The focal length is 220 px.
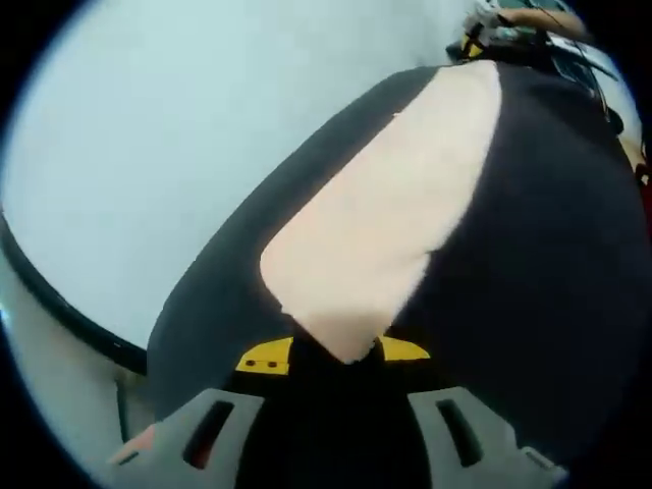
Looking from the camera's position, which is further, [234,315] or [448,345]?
[234,315]

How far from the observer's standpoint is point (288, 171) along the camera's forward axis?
415mm

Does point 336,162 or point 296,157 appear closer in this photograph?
point 336,162

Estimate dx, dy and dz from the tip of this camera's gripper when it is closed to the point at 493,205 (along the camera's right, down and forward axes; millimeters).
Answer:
(147, -86, 26)

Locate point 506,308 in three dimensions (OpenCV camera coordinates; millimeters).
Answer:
(116, 42, 104)

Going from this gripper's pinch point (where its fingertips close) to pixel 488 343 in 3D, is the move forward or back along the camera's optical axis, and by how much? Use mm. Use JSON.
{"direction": "back", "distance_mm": 26}

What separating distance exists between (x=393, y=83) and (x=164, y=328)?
0.894 m

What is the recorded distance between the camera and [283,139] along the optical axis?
1.571ft

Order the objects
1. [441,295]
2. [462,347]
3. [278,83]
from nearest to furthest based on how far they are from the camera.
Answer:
[462,347]
[441,295]
[278,83]

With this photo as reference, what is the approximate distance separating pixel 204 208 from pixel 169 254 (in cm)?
13.6

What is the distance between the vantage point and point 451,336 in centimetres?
11.5

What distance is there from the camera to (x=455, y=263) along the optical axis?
0.144 metres

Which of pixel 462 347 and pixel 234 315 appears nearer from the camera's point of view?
pixel 462 347

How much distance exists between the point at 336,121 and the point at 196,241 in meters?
0.447

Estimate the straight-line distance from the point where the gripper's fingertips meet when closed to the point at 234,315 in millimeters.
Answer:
169

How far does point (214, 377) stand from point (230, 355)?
4.3 cm

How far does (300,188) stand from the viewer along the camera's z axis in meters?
0.340

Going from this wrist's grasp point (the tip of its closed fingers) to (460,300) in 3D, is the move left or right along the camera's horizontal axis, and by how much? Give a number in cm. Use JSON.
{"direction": "right", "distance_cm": 9.1}

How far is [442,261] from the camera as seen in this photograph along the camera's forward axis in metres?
0.150

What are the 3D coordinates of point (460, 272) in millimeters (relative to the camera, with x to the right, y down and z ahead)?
(94, 20, 137)

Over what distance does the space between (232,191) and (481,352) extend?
51.2 centimetres

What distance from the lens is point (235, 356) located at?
199 millimetres

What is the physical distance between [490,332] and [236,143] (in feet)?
1.725

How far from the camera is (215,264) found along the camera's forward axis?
34.8cm

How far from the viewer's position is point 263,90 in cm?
39.4

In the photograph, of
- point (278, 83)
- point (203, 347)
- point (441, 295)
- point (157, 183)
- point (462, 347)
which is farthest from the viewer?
point (278, 83)

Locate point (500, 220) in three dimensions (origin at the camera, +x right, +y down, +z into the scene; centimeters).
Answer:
(14.2, -2.1, 14.0)
